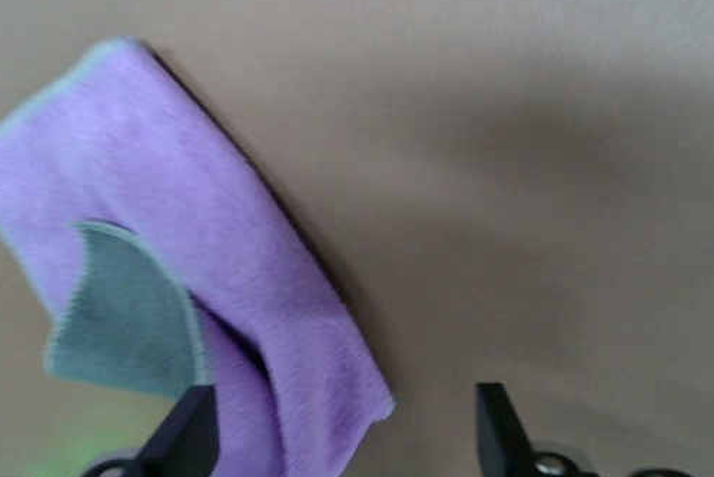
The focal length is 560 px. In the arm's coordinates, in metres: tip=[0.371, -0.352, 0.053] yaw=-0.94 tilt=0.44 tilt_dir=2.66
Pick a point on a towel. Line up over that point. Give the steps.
Towel: at (109, 182)
Spot straight below the gripper: (415, 306)
Gap right in the image ≈ -0.145 m
Gap up in the image ≈ 0.039 m
Image right, in the arm's axes = (cos(yaw), sin(yaw)) = (cos(-0.94), sin(-0.94)) = (0.590, -0.808)
Image up, in the arm's axes = (-sin(yaw), cos(yaw)) = (0.808, 0.590)
Move = gap right · image right + gap up · image up = -0.145 · (0.590, -0.808) + 0.039 · (0.808, 0.590) = (-0.054, 0.140) m
Target = tip + move = (0.371, -0.352) + (-0.054, 0.140) = (0.317, -0.212) m
Length of the move = √((-0.054)² + 0.140²) = 0.150 m
Already lined up (within 0.02 m)? 0.150 ≥ 0.02, so no
